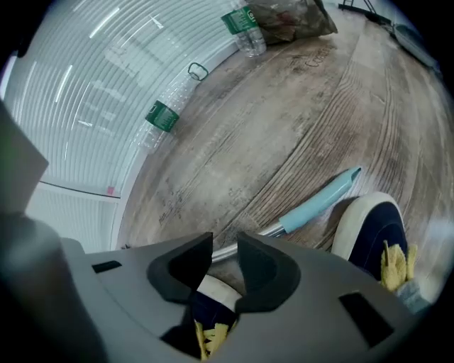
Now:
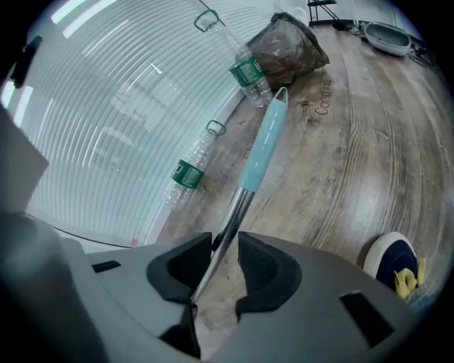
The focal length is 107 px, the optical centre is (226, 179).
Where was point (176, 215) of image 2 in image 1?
[149, 161]
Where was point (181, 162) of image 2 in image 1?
[156, 102]
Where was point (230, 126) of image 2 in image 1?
[215, 73]
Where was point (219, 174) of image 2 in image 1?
[192, 115]
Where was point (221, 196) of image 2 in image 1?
[189, 135]
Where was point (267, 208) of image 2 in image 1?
[227, 142]
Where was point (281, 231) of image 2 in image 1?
[237, 166]
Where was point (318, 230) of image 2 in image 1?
[279, 168]
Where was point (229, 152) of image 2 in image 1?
[207, 95]
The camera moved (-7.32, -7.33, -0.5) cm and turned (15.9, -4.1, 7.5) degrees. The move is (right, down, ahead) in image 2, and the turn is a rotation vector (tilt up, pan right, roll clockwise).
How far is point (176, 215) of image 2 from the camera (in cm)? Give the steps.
In image 1: (149, 161)
Lens distortion: too large to triangulate
Estimated depth ≈ 38.7 cm
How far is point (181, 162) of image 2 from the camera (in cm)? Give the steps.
In image 1: (156, 102)
Lens distortion: too large to triangulate
Estimated depth ≈ 32.4 cm
